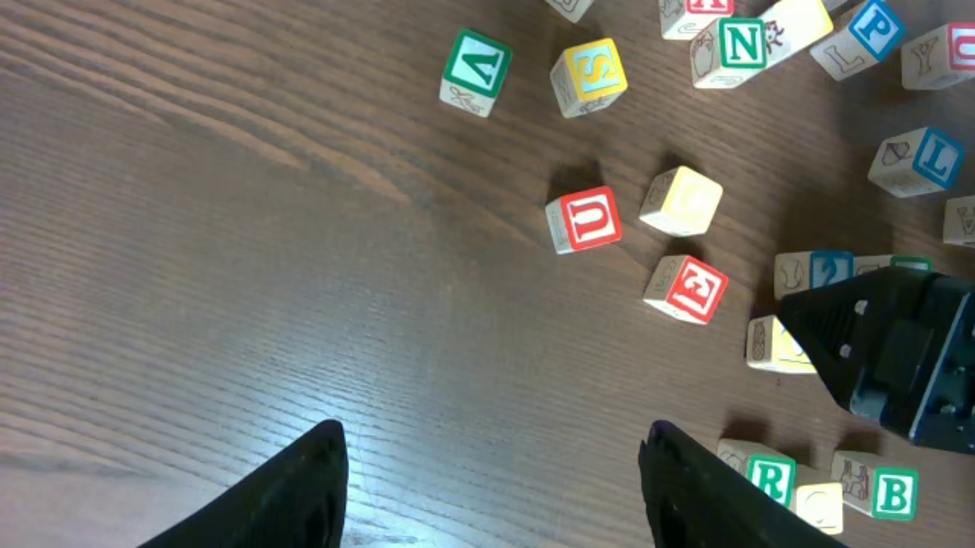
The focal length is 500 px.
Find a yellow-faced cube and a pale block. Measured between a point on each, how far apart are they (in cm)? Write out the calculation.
Yellow-faced cube: pixel (681, 200), depth ≈ 27.4 cm
Pale block: pixel (919, 159), depth ≈ 29.7 cm
Offset in the image plane ≈ 15.7 cm
Depth offset = 29.7 − 27.4 = 2.3 cm
Total distance = √(offset in the image plane² + depth offset²) = √(15.7² + 2.3²) = 15.9 cm
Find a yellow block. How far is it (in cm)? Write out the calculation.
Position in the image: (594, 61)
Edge pixels: (588, 43), (603, 96)
Span in the image = √((603 − 588)² + (96 − 43)²) = 55 px
True span ≈ 3.0 cm
Depth = focal length × true span / span in the image = 500 × 3.0 / 55 = 27.3 cm
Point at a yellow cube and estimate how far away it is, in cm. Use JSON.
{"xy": [817, 492], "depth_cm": 28.5}
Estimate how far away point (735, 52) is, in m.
0.28
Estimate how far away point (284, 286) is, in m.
0.27
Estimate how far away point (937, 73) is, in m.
0.31
